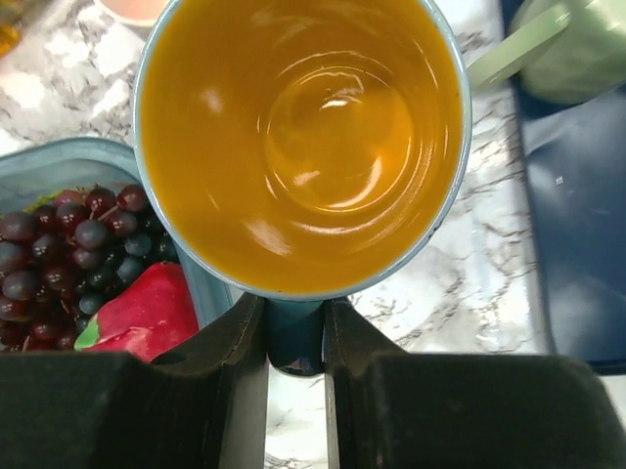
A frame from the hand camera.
> Give me the range from the camera to the spot at pixel x=358, y=264.
113mm
> Using depth, how far is the spot at pixel x=365, y=149 from the spot at pixel x=592, y=424?
113mm
> How far into the scene is the spot at pixel x=545, y=214, counting from the camera?
276mm
> I need to know which of the spot at pixel x=128, y=44 and the spot at pixel x=592, y=424 is farther from the camera.
the spot at pixel x=128, y=44
